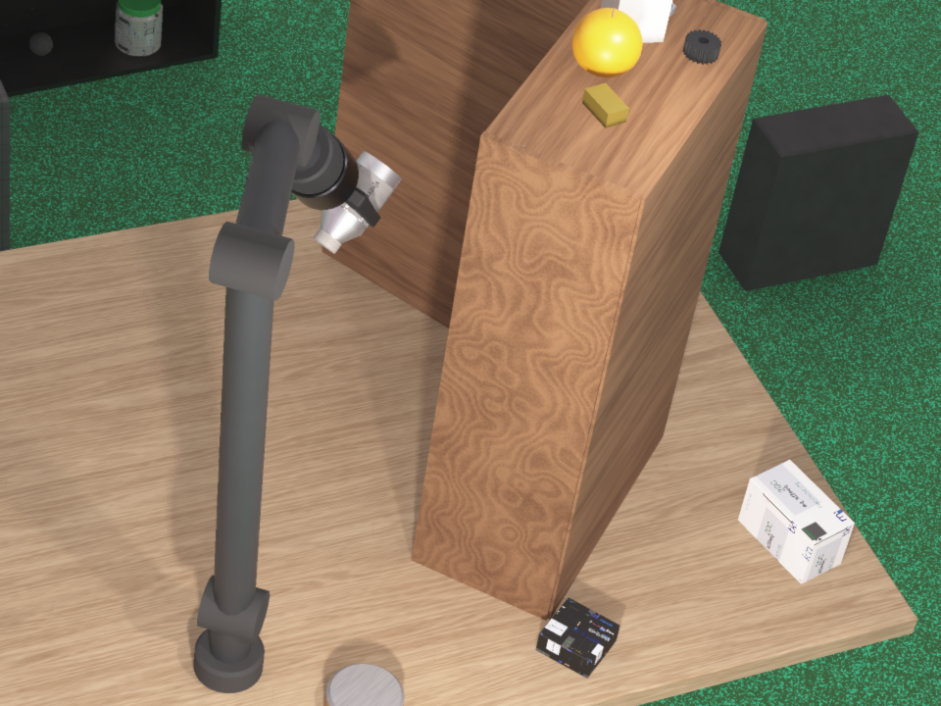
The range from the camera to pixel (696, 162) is 8.7 ft.
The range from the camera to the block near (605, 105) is 8.4 ft.
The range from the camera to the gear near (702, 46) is 8.7 ft.
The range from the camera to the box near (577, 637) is 9.4 ft.
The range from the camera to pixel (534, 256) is 8.5 ft.
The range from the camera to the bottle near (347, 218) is 9.2 ft.
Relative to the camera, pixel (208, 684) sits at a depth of 9.1 ft.
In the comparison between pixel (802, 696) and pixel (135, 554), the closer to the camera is pixel (135, 554).
